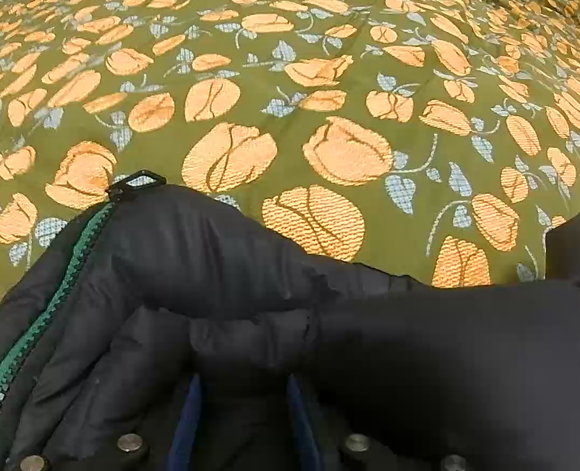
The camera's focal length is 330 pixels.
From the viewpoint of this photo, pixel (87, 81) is 22.0 centimeters away.
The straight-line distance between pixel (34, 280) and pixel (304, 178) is 14.3 centimeters.
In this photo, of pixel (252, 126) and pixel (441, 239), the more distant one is pixel (252, 126).
